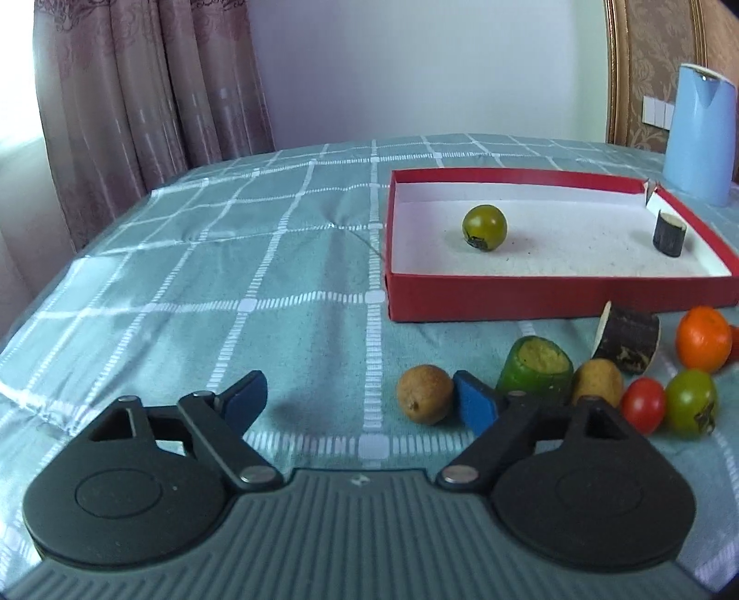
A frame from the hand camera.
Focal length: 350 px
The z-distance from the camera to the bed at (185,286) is 26.4 cm.
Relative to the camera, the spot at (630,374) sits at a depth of 14.3 cm.
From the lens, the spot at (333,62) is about 101.5 cm away.
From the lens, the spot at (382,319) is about 20.9 cm away.
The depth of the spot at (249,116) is 116.7 cm.
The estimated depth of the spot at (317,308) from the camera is 22.3 cm.
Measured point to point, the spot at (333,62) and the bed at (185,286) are 110.1 cm apart.
